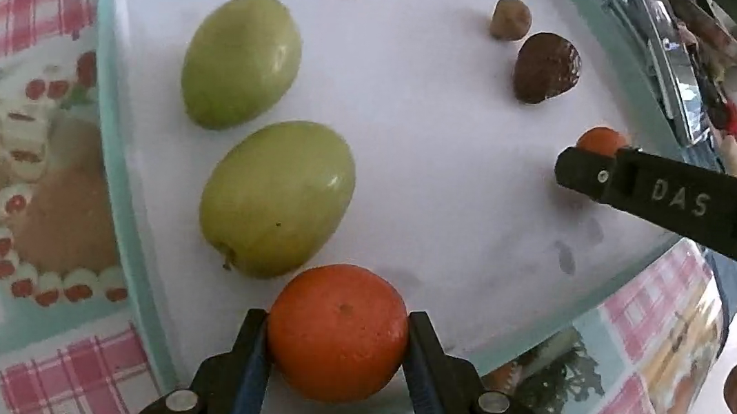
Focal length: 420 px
1. A person faces the camera. To push the orange at (338, 326) toward the dark brown fruit at (549, 62), which way should they slide it, their right or left?
Left.
2. Suppose the orange at (338, 326) and the dark brown fruit at (549, 62) were aligned directly in front of the lens, one behind the other. Which would be hidden, the dark brown fruit at (549, 62) or the orange at (338, 326)?
The dark brown fruit.
3. Which arrow key, right or left, moves a cursor on this image from the dark brown fruit at (549, 62) toward the orange at (338, 326)?
Left.
4. Towing the dark brown fruit at (549, 62) and the orange at (338, 326) away from the lens together, is the orange at (338, 326) the trailing one?
Yes.
